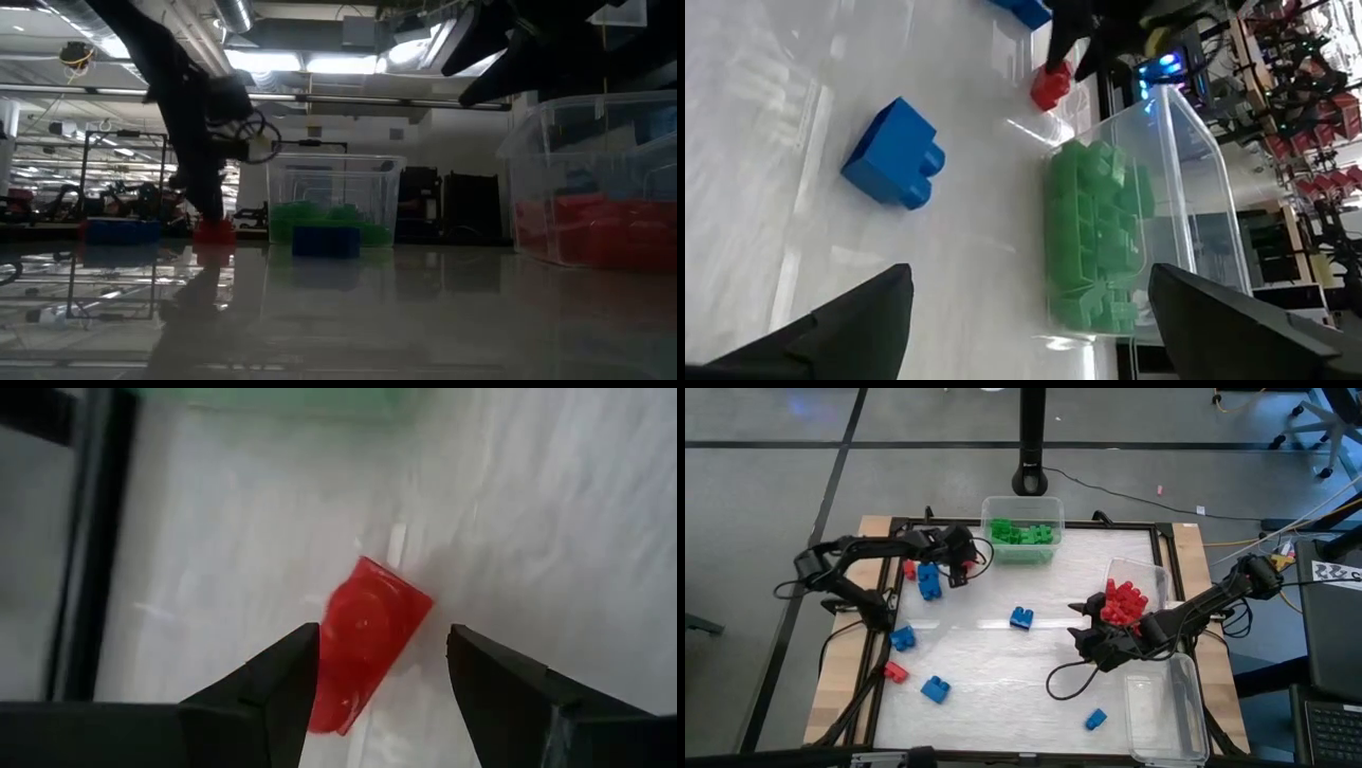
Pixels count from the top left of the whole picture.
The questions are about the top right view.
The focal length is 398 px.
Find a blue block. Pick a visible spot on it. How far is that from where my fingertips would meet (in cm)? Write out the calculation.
Where the fingertips would meet: pixel (1029, 287), depth: about 10.9 cm
Blue block: pixel (896, 155), depth: about 26.6 cm
Ahead = object depth - fingertip depth = 26.6 - 10.9 = 15.7 cm
Right of the fingertips: about -7.4 cm
Down from the fingertips: about -6.2 cm
Total distance = sqrt(ahead^2 + right^2 + down^2) = sqrt(15.7^2 + (-7.4)^2 + (-6.2)^2) = 18.4 cm
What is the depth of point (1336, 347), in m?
0.063
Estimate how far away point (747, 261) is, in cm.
21.6
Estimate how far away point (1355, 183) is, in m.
2.756
